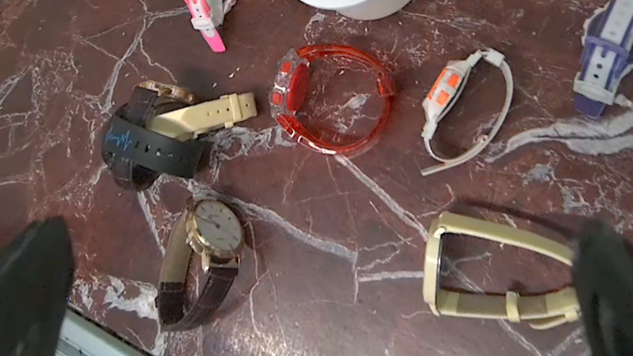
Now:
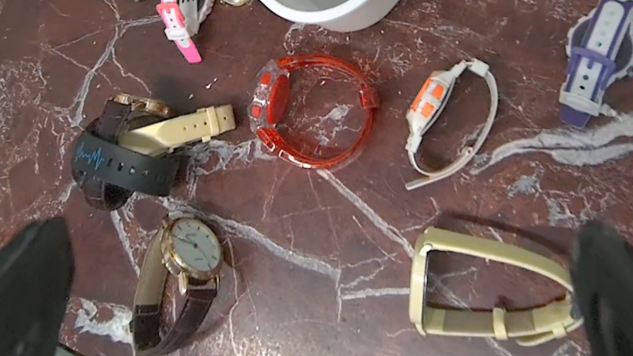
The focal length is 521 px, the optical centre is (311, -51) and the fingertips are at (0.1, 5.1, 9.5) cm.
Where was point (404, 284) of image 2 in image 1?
[419, 267]
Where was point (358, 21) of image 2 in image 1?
[377, 10]
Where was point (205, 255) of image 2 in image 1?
[227, 235]
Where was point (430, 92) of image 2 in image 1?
[446, 80]
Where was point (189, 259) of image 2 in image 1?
[212, 238]
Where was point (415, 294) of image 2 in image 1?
[429, 277]
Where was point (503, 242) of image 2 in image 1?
[517, 228]
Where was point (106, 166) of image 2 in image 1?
[134, 148]
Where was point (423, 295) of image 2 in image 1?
[437, 278]
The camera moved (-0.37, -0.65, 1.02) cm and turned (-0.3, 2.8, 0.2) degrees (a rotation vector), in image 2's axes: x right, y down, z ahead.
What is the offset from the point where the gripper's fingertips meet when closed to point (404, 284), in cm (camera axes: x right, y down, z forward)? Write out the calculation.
Same point in image 1: (419, 267)
Lens distortion: small
Without the rotation = (419, 267) rotated by (0.3, -2.8, -0.2) degrees = (393, 260)
Disparity in y = 260 − 284 = -24 px
Pixels from centre = 260 − (-51) = 311 px
Depth = (focal length × move down − pixels from centre × move ahead) / disparity = (521 × (-0.65) − 311 × 1.02) / (-24) = (-338.65 − 317.22) / (-24) = -655.87 / (-24) = 27.3 cm
Right of the camera ≈ 4.9 cm
Down from the camera ≈ 16.4 cm
From the fingertips = (right, down, depth) − fingertips = (4.9, 16.4, 27.3) − (0.1, 5.1, 9.5) = (4.8, 11.3, 17.8) cm
Between the fingers? no
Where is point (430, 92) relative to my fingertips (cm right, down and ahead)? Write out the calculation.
Same point in image 1: (446, 80)
Lens distortion: small
Without the rotation = (446, 80) rotated by (0.3, -2.8, -0.2) degrees = (419, 75)
Disparity in y = 75 − 92 = -17 px
Pixels from centre = 75 − (-51) = 126 px
Depth = (focal length × move down − pixels from centre × move ahead) / disparity = (521 × (-0.65) − 126 × 1.02) / (-17) = (-338.65 − 128.52) / (-17) = -467.17 / (-17) = 27.5 cm
Right of the camera ≈ 6.3 cm
Down from the camera ≈ 7.0 cm
From the fingertips = (right, down, depth) − fingertips = (6.3, 7.0, 27.5) − (0.1, 5.1, 9.5) = (6.2, 1.9, 18.0) cm
Between the fingers? no
